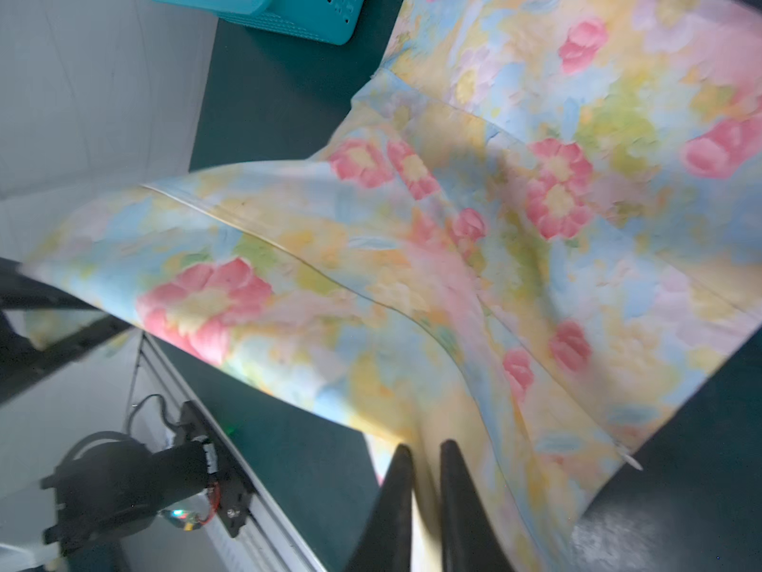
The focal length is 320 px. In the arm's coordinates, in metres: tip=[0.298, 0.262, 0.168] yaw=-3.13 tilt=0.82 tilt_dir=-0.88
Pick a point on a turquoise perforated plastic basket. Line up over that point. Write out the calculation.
Turquoise perforated plastic basket: at (323, 20)
Going straight down, the gripper lands at: (417, 461)
Error right in the picture ≈ -0.170 m
Error up in the picture ≈ 0.312 m
Picture right, in the arm's axes = (cos(yaw), sin(yaw)) = (cos(-3.13), sin(-3.13)) = (-1.000, -0.012)
Picture up, in the arm's axes = (-sin(yaw), cos(yaw)) = (0.012, -1.000)
Move = error right * picture right + error up * picture up = -0.170 * (-1.000, -0.012) + 0.312 * (0.012, -1.000) = (0.174, -0.310) m
New position = tip + move = (0.298, 0.262) + (0.174, -0.310) = (0.472, -0.048) m
Length of the move = sqrt(0.174^2 + (-0.310)^2) = 0.355 m
Lined up already (within 0.02 m)? 0.355 >= 0.02, so no
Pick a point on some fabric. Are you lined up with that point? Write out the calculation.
Fabric: at (584, 183)
Going straight down, the gripper lands at: (417, 461)
Error right in the picture ≈ 0.036 m
Error up in the picture ≈ 0.124 m
Picture right, in the arm's axes = (cos(yaw), sin(yaw)) = (cos(-3.13), sin(-3.13)) = (-1.000, -0.012)
Picture up, in the arm's axes = (-sin(yaw), cos(yaw)) = (0.012, -1.000)
Move = error right * picture right + error up * picture up = 0.036 * (-1.000, -0.012) + 0.124 * (0.012, -1.000) = (-0.035, -0.124) m
New position = tip + move = (0.298, 0.262) + (-0.035, -0.124) = (0.263, 0.138) m
Length of the move = sqrt((-0.035)^2 + (-0.124)^2) = 0.129 m
Lined up (within 0.02 m)? 0.129 >= 0.02, so no
